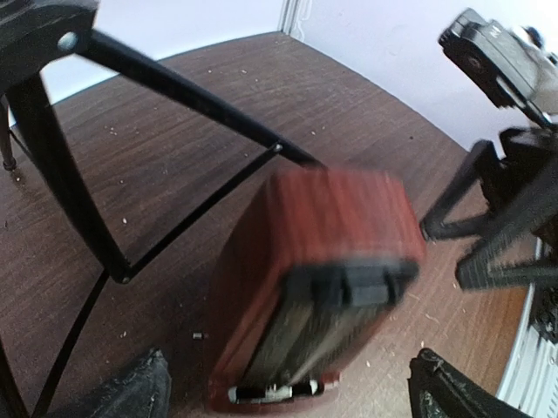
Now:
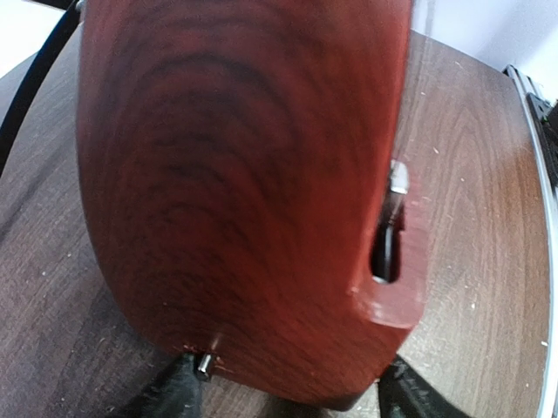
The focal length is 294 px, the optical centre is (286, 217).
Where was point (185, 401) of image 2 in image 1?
on the gripper
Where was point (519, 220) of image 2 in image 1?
[491, 346]
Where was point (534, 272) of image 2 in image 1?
[488, 383]
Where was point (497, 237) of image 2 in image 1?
[471, 355]
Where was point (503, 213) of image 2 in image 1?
[482, 339]
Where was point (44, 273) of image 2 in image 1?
[179, 305]
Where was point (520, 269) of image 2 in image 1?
[479, 379]
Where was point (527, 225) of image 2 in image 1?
[495, 351]
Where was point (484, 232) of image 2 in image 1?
[464, 350]
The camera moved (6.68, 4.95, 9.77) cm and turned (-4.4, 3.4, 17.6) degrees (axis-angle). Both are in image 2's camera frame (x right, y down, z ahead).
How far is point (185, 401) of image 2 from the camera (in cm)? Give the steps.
Match in image 1: it moves with the camera, so can't triangulate
Depth ≈ 7.6 cm
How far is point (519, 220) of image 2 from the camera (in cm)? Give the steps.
Match in image 1: (491, 346)
Lens distortion: too large to triangulate
Depth ≈ 18.0 cm
